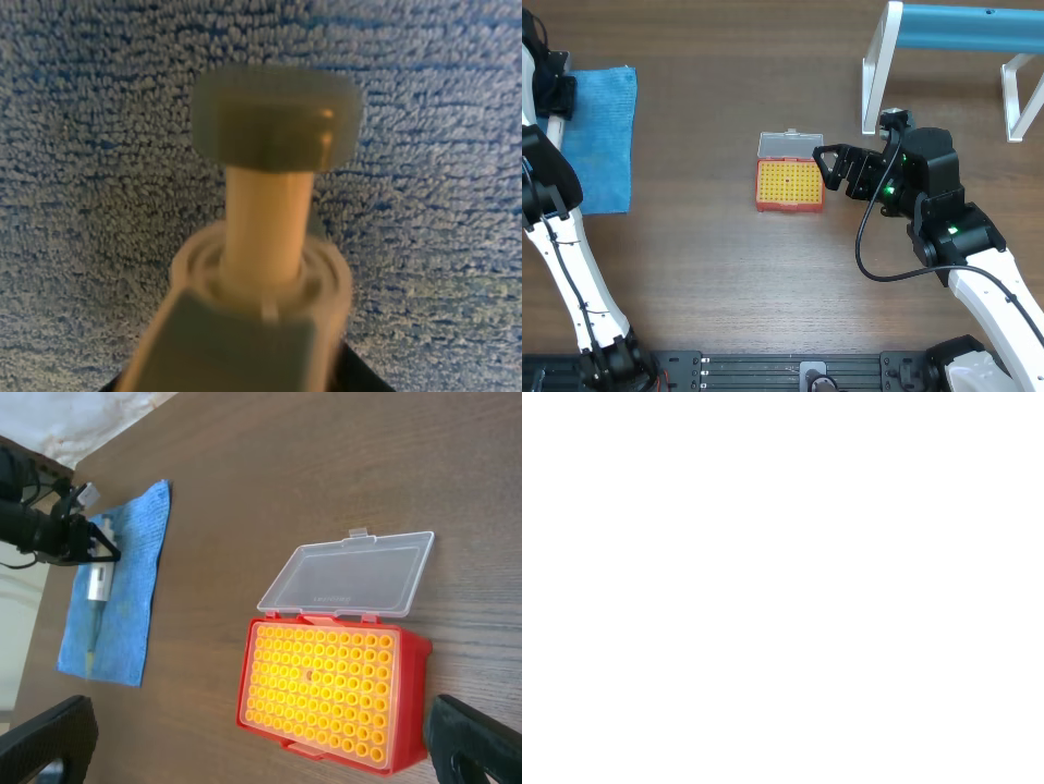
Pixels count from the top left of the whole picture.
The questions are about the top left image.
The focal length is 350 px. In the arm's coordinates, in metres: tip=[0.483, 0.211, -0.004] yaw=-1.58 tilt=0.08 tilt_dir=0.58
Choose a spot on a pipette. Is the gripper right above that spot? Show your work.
Pipette: at (269, 235)
Where the gripper would land: (240, 306)
Gap right in the picture ~ 0.009 m
Gap up in the picture ~ 0.031 m
Picture right, in the arm's axes = (cos(yaw), sin(yaw)) = (cos(-1.58), sin(-1.58)) = (-0.009, -1.000)
Picture up, in the arm's axes = (-sin(yaw), cos(yaw)) = (1.000, -0.009)
Move = gap right * picture right + gap up * picture up = 0.009 * (-0.009, -1.000) + 0.031 * (1.000, -0.009) = (0.031, -0.009) m
New position = tip + move = (0.483, 0.211) + (0.031, -0.009) = (0.514, 0.202) m
Length of the move = sqrt(0.031**2 + (-0.009)**2) = 0.032 m
Lined up (within 0.02 m)? 0.032 >= 0.02, so no
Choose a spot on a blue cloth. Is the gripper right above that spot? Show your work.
Blue cloth: at (25, 163)
Where the gripper would land: (240, 306)
Gap right in the picture ~ -0.056 m
Gap up in the picture ~ 0.042 m
Picture right, in the arm's axes = (cos(yaw), sin(yaw)) = (cos(-1.58), sin(-1.58)) = (-0.009, -1.000)
Picture up, in the arm's axes = (-sin(yaw), cos(yaw)) = (1.000, -0.009)
Move = gap right * picture right + gap up * picture up = -0.056 * (-0.009, -1.000) + 0.042 * (1.000, -0.009) = (0.043, 0.056) m
New position = tip + move = (0.483, 0.211) + (0.043, 0.056) = (0.526, 0.267) m
Length of the move = sqrt(0.043**2 + 0.056**2) = 0.071 m
Lined up (within 0.02 m)? 0.071 >= 0.02, so no
